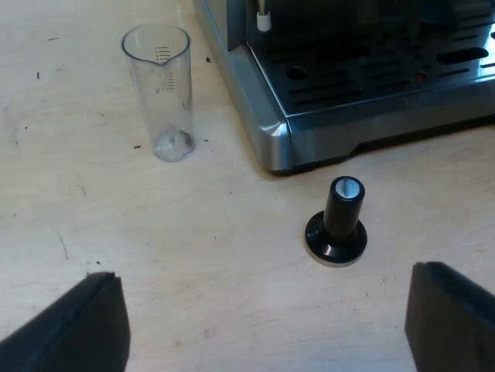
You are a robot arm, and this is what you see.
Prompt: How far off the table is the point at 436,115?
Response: Its height is 3.6 cm.

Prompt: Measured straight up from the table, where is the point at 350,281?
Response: Its height is 0.0 cm.

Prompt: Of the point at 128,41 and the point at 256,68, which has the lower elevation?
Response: The point at 256,68 is lower.

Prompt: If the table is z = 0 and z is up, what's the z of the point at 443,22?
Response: It's 5.6 cm up.

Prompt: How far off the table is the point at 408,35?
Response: It's 5.6 cm up.

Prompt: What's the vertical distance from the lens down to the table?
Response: It's 31.9 cm up.

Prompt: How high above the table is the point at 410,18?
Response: Its height is 5.7 cm.

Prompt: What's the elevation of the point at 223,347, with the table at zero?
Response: It's 0.0 cm up.

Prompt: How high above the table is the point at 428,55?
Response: It's 5.6 cm up.

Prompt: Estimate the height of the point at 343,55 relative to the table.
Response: Its height is 5.5 cm.

